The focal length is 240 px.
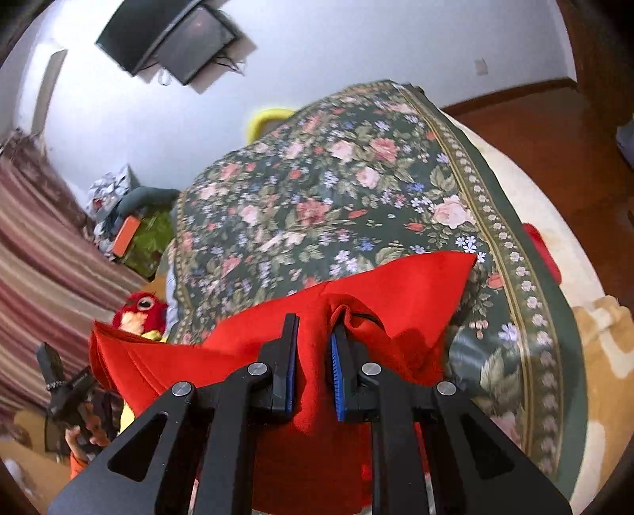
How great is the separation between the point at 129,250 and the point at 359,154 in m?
1.64

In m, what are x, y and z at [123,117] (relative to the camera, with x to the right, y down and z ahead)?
(-1.196, -0.932, 1.027)

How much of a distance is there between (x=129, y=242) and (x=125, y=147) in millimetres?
685

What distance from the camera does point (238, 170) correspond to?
59.3cm

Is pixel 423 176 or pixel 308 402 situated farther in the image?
pixel 423 176

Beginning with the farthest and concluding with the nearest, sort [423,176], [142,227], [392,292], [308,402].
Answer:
[142,227]
[423,176]
[392,292]
[308,402]

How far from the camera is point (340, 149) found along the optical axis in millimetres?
384

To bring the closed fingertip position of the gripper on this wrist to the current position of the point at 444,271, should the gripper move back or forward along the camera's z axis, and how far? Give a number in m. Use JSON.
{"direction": "forward", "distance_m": 0.061}

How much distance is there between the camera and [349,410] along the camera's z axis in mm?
62

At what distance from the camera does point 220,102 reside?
1073 mm

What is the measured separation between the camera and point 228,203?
21.79 inches

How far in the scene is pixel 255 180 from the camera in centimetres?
55.5

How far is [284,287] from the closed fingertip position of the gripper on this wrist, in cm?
16.5

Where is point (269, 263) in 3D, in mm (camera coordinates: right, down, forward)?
(-54, 2, 329)

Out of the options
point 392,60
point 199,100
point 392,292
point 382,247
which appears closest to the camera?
point 392,292

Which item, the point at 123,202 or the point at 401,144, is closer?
the point at 401,144

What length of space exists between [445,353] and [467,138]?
35.4cm

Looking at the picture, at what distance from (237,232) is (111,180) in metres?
1.61

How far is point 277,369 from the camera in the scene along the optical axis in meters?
0.08

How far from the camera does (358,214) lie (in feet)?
1.11

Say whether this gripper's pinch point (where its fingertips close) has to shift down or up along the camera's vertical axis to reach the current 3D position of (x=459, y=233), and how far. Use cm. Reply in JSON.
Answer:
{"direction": "up", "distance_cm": 7.1}

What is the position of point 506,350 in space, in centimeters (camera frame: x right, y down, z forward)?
(16.9, 7.5, 14.8)

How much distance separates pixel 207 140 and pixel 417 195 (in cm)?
139.1

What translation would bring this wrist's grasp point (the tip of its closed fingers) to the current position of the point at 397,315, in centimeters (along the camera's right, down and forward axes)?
(7.1, 0.7, 5.9)

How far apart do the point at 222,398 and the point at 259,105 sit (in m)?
1.40

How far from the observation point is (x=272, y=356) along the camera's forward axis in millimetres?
86

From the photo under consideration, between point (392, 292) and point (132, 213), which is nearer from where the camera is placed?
point (392, 292)
